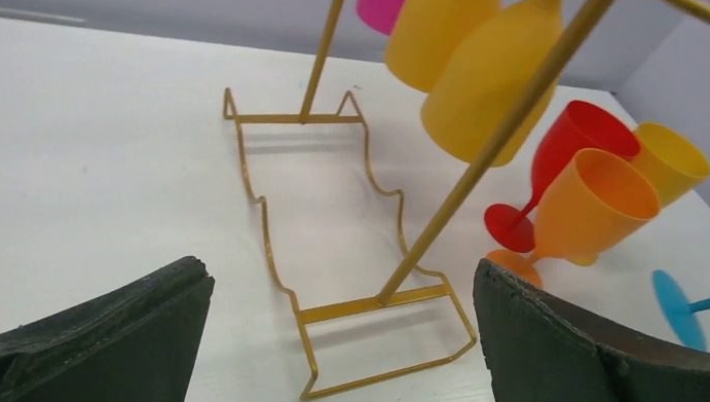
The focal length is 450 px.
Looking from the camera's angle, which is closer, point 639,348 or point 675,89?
point 639,348

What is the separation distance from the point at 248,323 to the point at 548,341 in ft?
1.08

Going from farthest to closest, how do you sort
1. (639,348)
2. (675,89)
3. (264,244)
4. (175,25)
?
(675,89) → (175,25) → (264,244) → (639,348)

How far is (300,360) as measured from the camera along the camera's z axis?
0.38 metres

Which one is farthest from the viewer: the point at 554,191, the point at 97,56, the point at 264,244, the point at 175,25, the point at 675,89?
the point at 675,89

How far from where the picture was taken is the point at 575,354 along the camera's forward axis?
7.9 cm

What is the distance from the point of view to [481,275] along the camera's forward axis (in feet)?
0.46

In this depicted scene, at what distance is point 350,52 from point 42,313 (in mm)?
560

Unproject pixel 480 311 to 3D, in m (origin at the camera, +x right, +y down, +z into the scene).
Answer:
(0.039, 0.034, 0.138)

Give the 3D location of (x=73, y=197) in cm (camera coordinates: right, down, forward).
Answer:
(-26.2, -0.3, 41.1)

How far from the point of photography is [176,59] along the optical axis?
1.907 ft

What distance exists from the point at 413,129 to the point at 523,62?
1.152ft

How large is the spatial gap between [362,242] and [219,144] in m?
0.20

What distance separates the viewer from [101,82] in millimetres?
515

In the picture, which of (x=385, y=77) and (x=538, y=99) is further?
(x=385, y=77)

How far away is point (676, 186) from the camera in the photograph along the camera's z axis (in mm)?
442

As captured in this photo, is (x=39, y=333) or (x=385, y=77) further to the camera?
(x=385, y=77)

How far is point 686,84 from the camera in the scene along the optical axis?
32.27 inches

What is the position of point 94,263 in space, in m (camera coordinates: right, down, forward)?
(-0.224, 0.054, 0.377)

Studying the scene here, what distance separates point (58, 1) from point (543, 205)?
0.63m

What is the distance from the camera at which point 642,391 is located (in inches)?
2.35

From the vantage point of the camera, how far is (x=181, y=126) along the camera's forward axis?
0.51 metres

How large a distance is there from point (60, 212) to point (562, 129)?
18.89 inches
